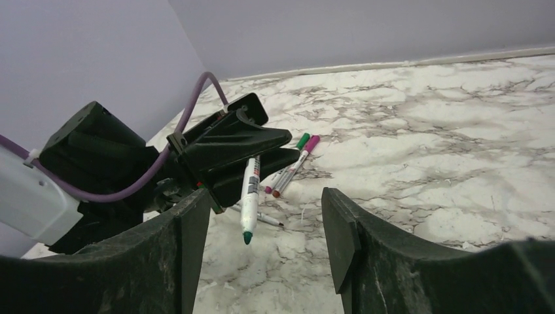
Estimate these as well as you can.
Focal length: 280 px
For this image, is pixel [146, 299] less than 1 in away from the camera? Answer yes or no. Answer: No
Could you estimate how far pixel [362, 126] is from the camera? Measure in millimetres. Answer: Approximately 494 mm
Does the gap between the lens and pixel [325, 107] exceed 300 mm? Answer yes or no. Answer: Yes
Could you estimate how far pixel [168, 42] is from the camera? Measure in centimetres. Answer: Approximately 82.8 cm
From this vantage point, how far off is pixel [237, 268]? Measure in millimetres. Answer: Approximately 369 mm
